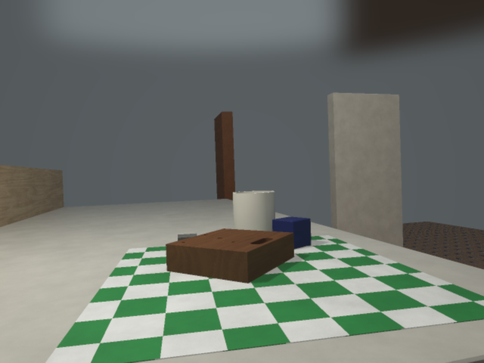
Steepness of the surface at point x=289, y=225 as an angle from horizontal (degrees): 89
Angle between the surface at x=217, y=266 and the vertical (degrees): 0
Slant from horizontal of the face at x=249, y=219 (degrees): 90
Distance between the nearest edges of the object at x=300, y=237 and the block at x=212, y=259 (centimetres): 5.0
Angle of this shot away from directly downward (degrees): 89
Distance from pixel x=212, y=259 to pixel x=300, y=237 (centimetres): 22.4
